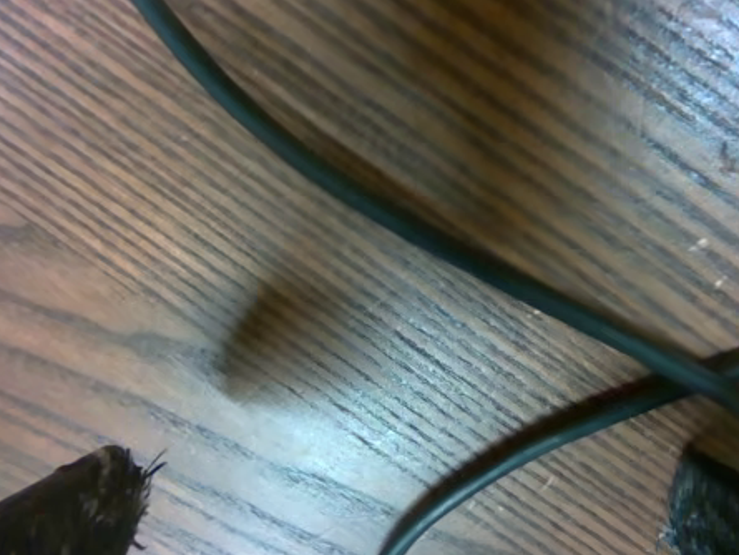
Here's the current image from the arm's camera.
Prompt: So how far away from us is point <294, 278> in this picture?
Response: 10.2 cm

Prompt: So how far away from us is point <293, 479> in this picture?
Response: 11.8 cm

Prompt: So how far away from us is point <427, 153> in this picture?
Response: 8.6 cm

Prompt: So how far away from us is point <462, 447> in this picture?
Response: 10.3 cm

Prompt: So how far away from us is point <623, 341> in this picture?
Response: 8.6 cm

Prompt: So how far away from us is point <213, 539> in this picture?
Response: 13.3 cm

